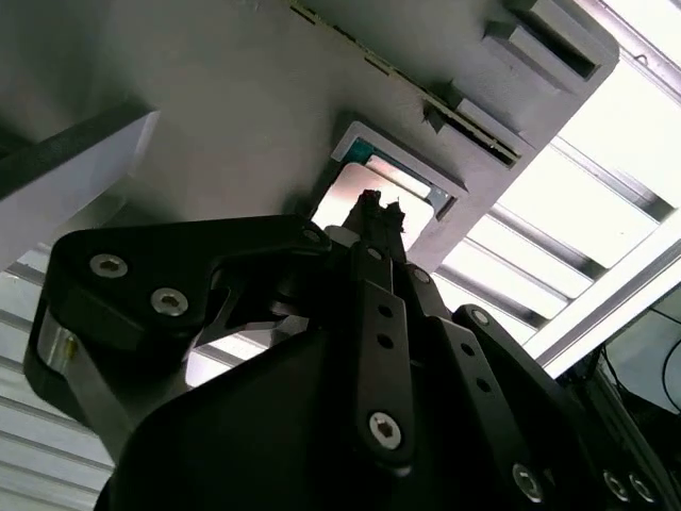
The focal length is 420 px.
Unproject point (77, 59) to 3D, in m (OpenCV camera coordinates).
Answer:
(-0.101, -0.075, 0.161)

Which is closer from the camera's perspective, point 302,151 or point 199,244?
point 199,244

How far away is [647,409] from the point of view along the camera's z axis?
1441 millimetres

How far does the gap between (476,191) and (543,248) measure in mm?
55

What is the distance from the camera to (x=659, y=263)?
21.1cm

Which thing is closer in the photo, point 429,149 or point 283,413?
point 283,413

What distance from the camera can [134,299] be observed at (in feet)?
0.233

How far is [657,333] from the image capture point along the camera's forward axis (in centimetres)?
115.0

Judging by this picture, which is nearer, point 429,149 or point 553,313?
point 429,149

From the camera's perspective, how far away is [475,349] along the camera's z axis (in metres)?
0.096

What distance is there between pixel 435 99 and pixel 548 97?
51 mm

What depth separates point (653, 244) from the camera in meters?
0.205

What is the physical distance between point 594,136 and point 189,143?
0.171 meters

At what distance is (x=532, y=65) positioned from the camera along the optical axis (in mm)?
147

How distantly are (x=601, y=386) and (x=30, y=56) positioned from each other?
47.07 inches

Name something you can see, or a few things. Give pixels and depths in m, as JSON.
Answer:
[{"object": "cpu", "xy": [343, 205], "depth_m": 0.176}]

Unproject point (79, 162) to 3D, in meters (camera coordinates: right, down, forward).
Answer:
(-0.080, -0.028, 0.129)

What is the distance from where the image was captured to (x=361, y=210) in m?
0.157
